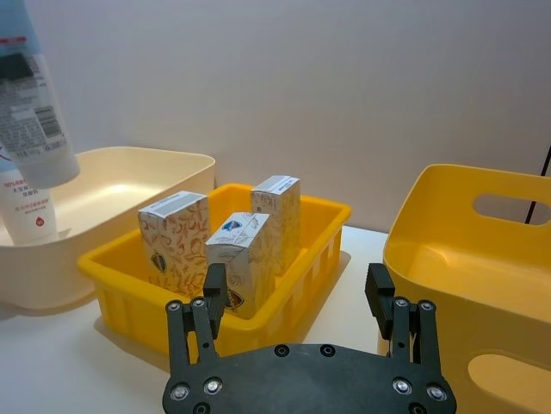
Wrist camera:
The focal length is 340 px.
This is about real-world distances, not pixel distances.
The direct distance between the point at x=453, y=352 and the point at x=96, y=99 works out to 69.0 cm.
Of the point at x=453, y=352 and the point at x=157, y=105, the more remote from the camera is the point at x=157, y=105.
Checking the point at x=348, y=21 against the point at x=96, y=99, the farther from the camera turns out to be the point at x=96, y=99.
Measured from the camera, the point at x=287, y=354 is 12.0 cm away.
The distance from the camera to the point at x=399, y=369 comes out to 11.3 cm.
